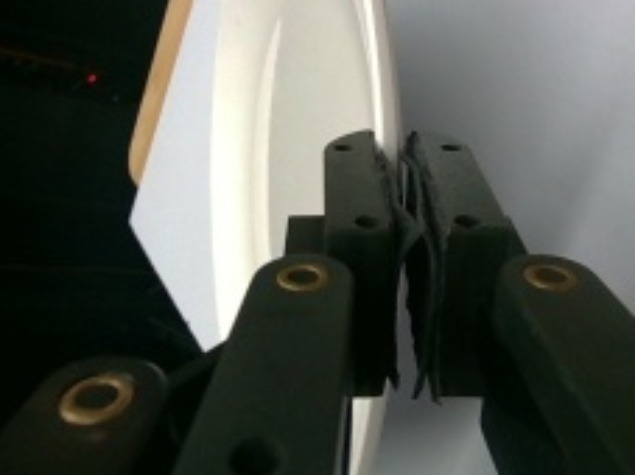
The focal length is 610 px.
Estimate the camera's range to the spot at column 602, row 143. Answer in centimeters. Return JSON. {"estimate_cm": 14.8}
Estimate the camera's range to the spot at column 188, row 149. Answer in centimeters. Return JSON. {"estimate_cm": 36.2}
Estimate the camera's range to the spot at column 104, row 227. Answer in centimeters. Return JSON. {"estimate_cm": 142.9}
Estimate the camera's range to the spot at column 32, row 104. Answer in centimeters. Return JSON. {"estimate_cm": 134.9}
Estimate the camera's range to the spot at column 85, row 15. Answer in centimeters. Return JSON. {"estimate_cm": 156.1}
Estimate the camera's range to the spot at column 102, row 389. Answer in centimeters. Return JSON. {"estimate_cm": 6.5}
